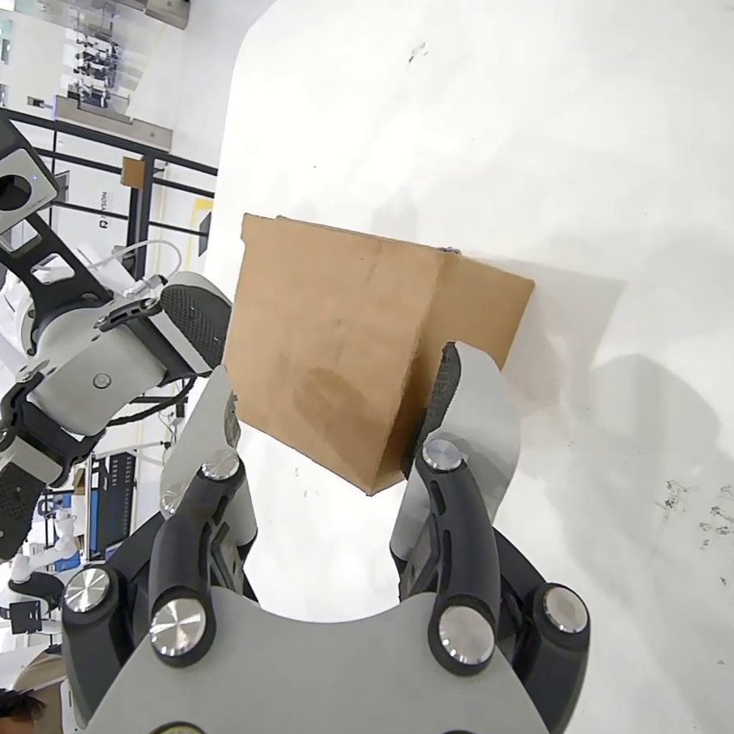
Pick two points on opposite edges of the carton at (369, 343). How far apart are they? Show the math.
True size ~ 8.0 cm
Edges: (342, 477), (391, 239)
Size in pixels = sqrt((391 - 342)**2 + (477 - 239)**2) = 243 px
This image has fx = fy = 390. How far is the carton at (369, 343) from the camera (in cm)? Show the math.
Distance from the camera = focal length * true size / size in pixels = 390 * 8.0 / 243 = 12.8 cm
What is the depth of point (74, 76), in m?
3.664
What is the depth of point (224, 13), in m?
2.586
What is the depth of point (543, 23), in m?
0.154
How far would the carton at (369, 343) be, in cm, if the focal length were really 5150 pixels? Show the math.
Distance from the camera = focal length * true size / size in pixels = 5150 * 8.0 / 243 = 169.5 cm
